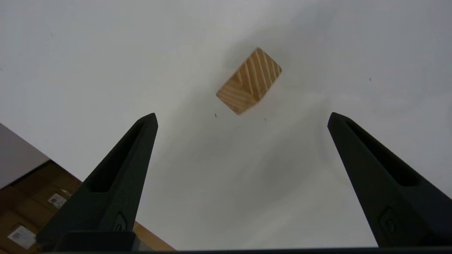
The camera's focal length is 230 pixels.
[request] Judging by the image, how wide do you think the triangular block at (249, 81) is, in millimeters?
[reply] ~26 mm.
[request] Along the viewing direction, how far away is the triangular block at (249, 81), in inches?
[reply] ~6.0 in.
